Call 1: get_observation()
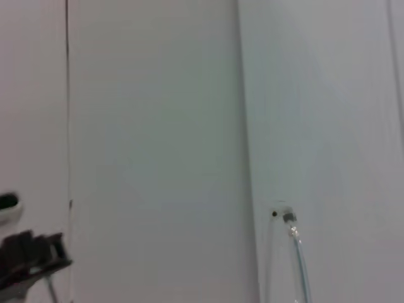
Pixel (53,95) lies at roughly 671 mm from the camera.
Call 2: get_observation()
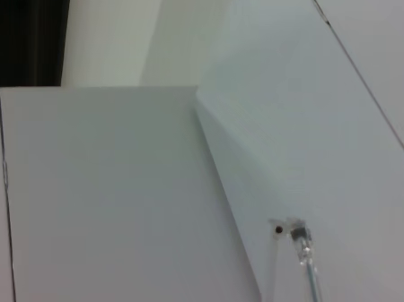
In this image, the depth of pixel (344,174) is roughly 600 mm.
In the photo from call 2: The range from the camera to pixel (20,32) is 2822 mm.
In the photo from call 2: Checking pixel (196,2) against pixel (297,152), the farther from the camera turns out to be pixel (196,2).
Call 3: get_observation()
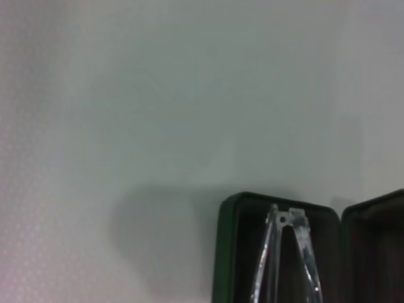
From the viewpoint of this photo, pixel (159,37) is 216 mm away.
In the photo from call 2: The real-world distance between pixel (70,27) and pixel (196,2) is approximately 1396 mm.
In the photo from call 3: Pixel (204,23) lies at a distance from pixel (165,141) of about 68 mm.
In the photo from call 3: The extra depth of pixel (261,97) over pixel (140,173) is 39 mm.
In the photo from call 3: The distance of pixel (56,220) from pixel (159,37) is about 98 mm.
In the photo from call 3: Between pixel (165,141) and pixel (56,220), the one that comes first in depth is pixel (56,220).
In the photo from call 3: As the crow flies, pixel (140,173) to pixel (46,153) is 40 mm.
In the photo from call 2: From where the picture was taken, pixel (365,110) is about 564 mm away.
